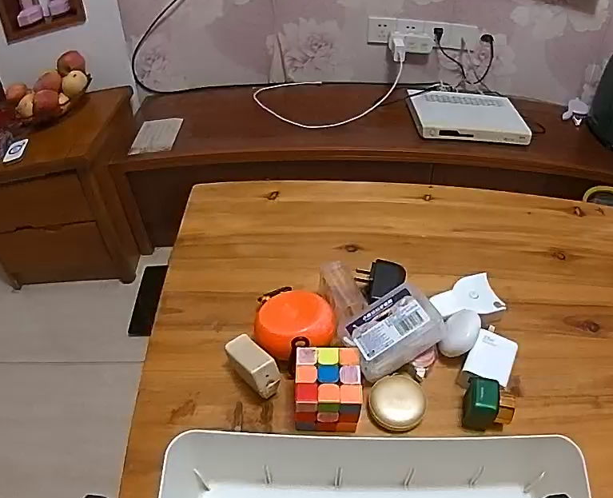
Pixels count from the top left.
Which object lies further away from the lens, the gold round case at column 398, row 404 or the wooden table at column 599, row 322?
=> the wooden table
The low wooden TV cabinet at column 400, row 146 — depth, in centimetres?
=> 125.5 centimetres
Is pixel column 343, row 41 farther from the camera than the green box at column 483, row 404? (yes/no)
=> yes
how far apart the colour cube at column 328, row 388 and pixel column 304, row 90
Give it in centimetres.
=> 126.8 centimetres
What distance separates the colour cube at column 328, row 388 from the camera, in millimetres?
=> 383 millimetres
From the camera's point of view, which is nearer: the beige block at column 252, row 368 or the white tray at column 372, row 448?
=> the white tray
